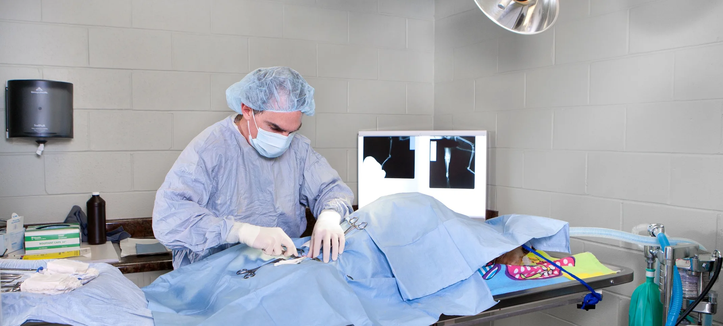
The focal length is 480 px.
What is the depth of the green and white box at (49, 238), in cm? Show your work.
Edges: (24, 241), (81, 236)
Real size ≈ 24.1 cm
Size in the image = √((81 - 24)² + (241 - 236)²) = 57 px
Depth = focal length · real size / size in the image = 480 · 24.1 / 57 = 202.9 cm
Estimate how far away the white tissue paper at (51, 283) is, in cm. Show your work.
Edges: (21, 283), (82, 285)
Real size ≈ 14.8 cm
Size in the image = √((82 - 21)² + (285 - 283)²) = 61 px
Depth = focal length · real size / size in the image = 480 · 14.8 / 61 = 116.5 cm
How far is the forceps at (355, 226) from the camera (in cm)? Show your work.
Edges: (343, 231), (367, 224)
Real size ≈ 8.4 cm
Size in the image = √((367 - 343)² + (231 - 224)²) = 25 px
Depth = focal length · real size / size in the image = 480 · 8.4 / 25 = 161.3 cm
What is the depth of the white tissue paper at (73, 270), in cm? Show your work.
Edges: (49, 261), (97, 277)
Real size ≈ 13.6 cm
Size in the image = √((97 - 49)² + (277 - 261)²) = 51 px
Depth = focal length · real size / size in the image = 480 · 13.6 / 51 = 128.0 cm
